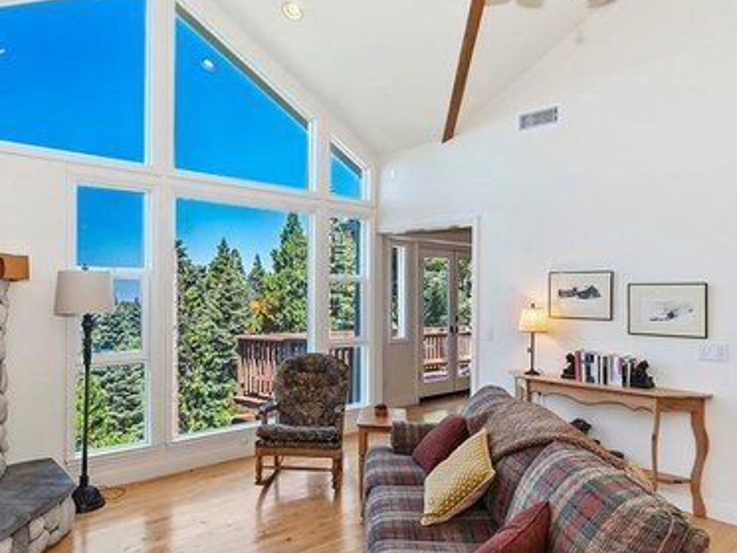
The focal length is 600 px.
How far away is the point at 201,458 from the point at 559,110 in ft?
14.2

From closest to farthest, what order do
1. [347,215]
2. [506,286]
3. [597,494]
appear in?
[597,494]
[506,286]
[347,215]

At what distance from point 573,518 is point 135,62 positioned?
4.68m

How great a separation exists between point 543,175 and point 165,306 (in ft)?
11.3

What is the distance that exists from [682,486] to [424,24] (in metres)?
3.97

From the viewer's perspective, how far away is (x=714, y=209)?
170 inches

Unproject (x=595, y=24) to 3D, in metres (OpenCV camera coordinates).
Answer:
(1.81, -2.02, 4.96)

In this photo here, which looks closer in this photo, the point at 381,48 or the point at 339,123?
the point at 381,48

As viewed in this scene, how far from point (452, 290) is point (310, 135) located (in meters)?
3.31

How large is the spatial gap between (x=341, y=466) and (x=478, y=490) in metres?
2.12

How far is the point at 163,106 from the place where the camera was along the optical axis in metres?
5.01

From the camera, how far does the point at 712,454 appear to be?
14.1 feet

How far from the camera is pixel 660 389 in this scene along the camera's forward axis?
442 cm

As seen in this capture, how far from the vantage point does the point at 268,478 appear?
4831 millimetres

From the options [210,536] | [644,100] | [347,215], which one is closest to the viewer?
[210,536]

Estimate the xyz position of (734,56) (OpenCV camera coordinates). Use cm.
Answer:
(247, -149, 424)

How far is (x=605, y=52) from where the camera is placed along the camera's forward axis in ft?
16.1

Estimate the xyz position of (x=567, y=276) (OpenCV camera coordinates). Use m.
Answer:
(1.65, 0.00, 5.12)

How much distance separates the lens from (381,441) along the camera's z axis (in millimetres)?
6122

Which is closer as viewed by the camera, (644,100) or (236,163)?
(644,100)

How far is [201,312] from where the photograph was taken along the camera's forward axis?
17.6 ft

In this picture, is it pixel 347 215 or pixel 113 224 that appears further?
pixel 347 215

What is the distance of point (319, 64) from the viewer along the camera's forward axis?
566 centimetres
